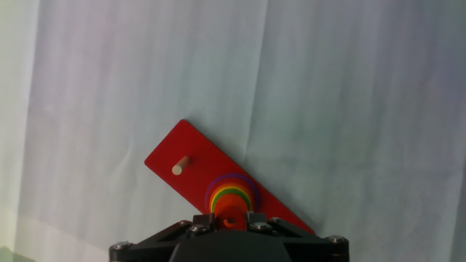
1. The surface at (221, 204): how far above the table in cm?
5.3
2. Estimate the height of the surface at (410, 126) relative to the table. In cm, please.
0.0
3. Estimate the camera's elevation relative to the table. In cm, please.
32.9
